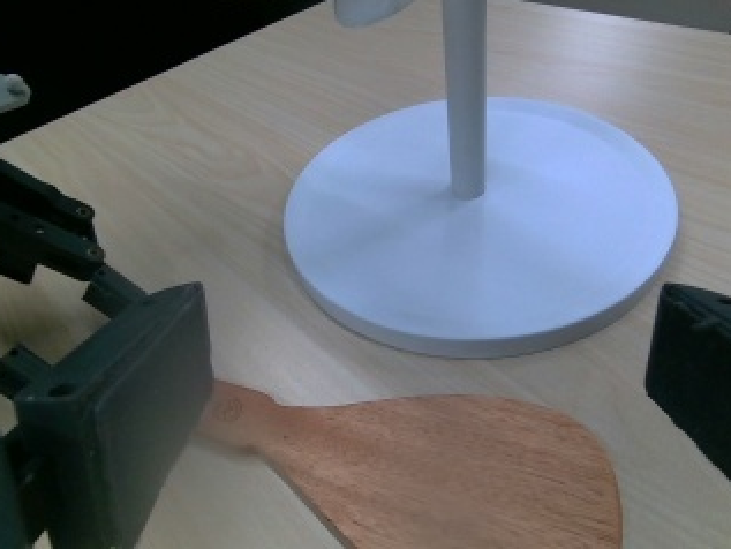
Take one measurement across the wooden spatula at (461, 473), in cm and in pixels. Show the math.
Physical size ≈ 12.5 cm
Endpoints: (271, 463), (614, 482)
Apparent size = √((614 - 271)² + (482 - 463)²) = 344 px
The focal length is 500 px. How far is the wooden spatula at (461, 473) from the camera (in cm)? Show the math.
Depth = focal length · physical size / apparent size = 500 · 12.5 / 344 = 18.2 cm
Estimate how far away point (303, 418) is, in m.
0.205
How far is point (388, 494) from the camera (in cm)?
17.8
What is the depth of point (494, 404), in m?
0.198
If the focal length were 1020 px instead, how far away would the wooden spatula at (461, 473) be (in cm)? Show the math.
Depth = focal length · physical size / apparent size = 1020 · 12.5 / 344 = 37.1 cm
